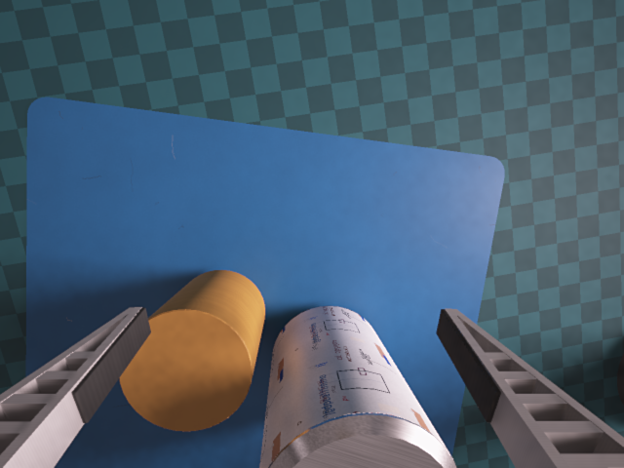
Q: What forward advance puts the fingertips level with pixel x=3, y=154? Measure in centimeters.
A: 10.2 cm.
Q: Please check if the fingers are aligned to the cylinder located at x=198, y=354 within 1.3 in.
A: Nope.
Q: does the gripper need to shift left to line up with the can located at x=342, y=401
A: Nope.
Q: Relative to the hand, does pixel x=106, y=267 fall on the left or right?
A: Left.
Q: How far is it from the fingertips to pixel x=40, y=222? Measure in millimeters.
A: 184 mm.
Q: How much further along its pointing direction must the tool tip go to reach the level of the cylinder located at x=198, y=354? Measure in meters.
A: 0.017 m.
